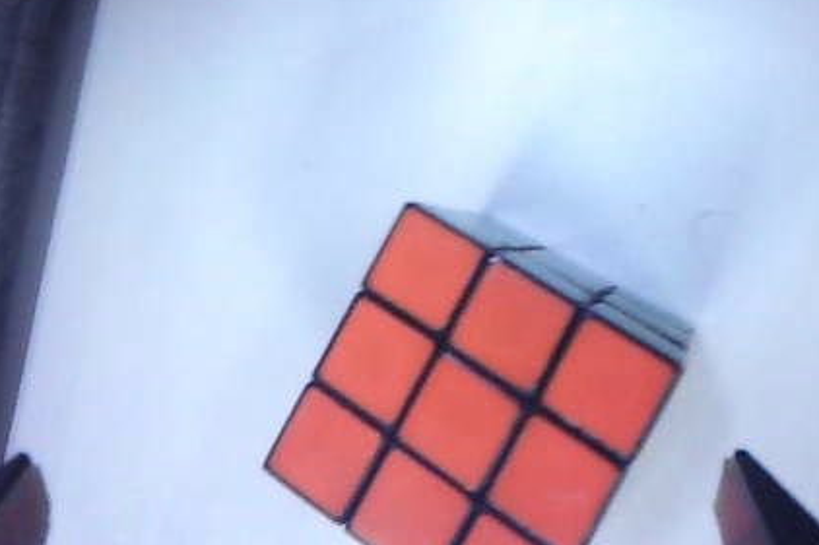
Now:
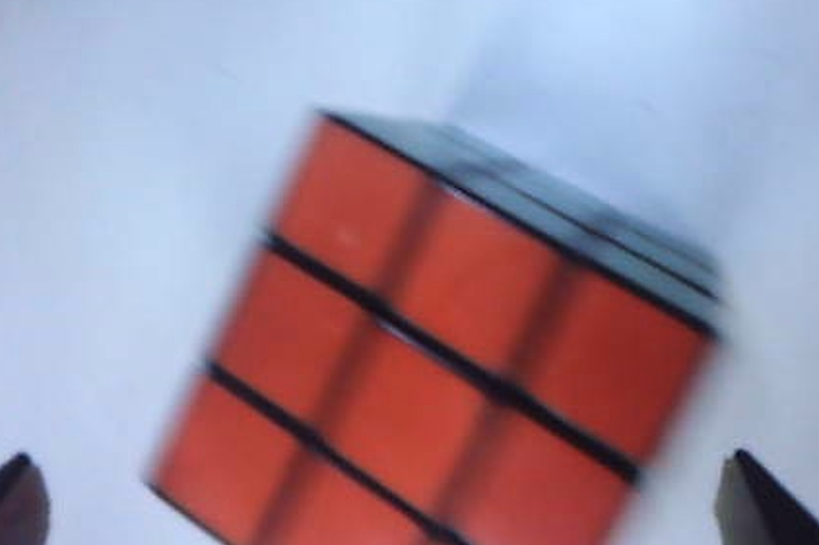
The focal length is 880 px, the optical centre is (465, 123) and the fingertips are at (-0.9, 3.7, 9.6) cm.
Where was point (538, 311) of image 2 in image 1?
[558, 349]
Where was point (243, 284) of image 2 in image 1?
[344, 322]
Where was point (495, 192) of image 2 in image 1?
[529, 265]
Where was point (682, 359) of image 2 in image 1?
[660, 386]
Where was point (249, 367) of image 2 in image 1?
[345, 382]
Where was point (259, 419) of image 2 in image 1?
[350, 419]
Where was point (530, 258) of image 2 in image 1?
[554, 312]
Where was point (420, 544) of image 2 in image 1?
[467, 513]
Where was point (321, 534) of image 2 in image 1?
[393, 504]
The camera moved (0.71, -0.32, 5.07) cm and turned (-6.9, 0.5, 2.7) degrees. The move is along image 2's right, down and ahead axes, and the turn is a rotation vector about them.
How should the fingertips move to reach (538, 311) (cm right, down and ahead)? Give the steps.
Match in image 1: (558, 349)
Lens distortion: small
With the camera's turn undone = (558, 349) rotated by (6.9, -0.5, -2.7) degrees = (556, 234)
Shift in y = 234 − 311 = -77 px
Pixels from centre = 234 − 123 = 111 px
Depth = (focal length × move down − pixels from centre × move ahead) ÷ shift = (880 × (-0.32) − 111 × 5.07) ÷ (-77) = (-281.6 − 562.77) ÷ (-77) = -844.37 ÷ (-77) = 11.0 cm
Right of the camera = (x − centre x) × depth ÷ focal length = (538 − 465) × 11.0 ÷ 880 = 0.9 cm
Down from the camera = (y − centre y) × depth ÷ focal length = (311 − 123) × 11.0 ÷ 880 = 2.4 cm
From the fingertips = (right, down, depth) − fingertips = (0.9, 2.4, 11.0) − (-0.9, 3.7, 9.6) = (1.8, -1.3, 1.4) cm
Is that point where the fingertips would close? no
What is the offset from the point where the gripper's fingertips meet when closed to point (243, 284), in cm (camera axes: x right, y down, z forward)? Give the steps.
Match in image 1: (344, 322)
Lens distortion: small
With the camera's turn undone = (344, 322) rotated by (6.9, -0.5, -2.7) degrees = (346, 219)
Shift in x = 346 − 243 = 103 px
Pixels from centre = 346 − 465 = -119 px
Depth = (focal length × move right − pixels from centre × move ahead) ÷ shift = (880 × 0.71 − (-119) × 5.07) ÷ 103 = (624.8 − (-603.33)) ÷ 103 = 1228.13 ÷ 103 = 11.9 cm
Right of the camera = (x − centre x) × depth ÷ focal length = (243 − 465) × 11.9 ÷ 880 = -3.0 cm
Down from the camera = (y − centre y) × depth ÷ focal length = (284 − 123) × 11.9 ÷ 880 = 2.2 cm
From the fingertips = (right, down, depth) − fingertips = (-3.0, 2.2, 11.9) − (-0.9, 3.7, 9.6) = (-2.1, -1.5, 2.3) cm
Is that point where the fingertips would close? no
